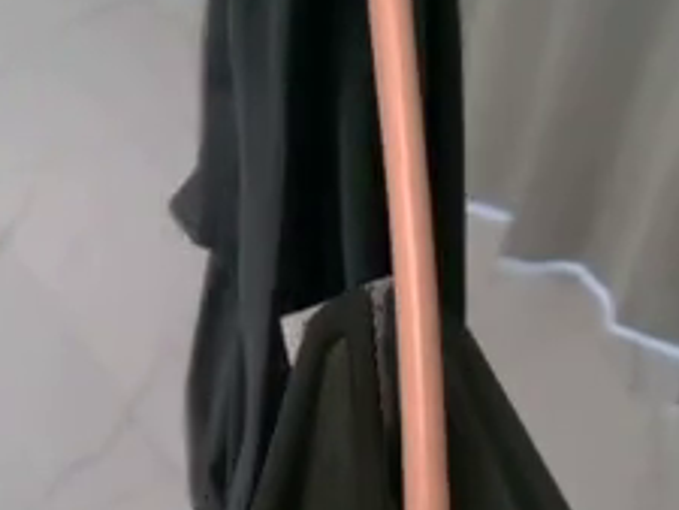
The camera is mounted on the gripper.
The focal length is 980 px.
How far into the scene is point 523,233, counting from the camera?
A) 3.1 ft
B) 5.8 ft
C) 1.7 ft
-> B
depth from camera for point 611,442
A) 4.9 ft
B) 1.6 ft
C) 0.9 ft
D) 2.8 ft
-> A
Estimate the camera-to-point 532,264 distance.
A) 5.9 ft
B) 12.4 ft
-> A
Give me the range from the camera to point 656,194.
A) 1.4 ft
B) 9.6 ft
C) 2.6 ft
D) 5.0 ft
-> D
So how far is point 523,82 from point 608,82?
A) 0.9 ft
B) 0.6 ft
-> B
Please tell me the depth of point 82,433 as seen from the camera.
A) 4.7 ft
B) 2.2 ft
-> A
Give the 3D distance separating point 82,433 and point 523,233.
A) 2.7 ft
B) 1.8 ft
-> A
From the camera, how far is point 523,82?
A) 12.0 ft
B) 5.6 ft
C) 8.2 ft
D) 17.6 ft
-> B
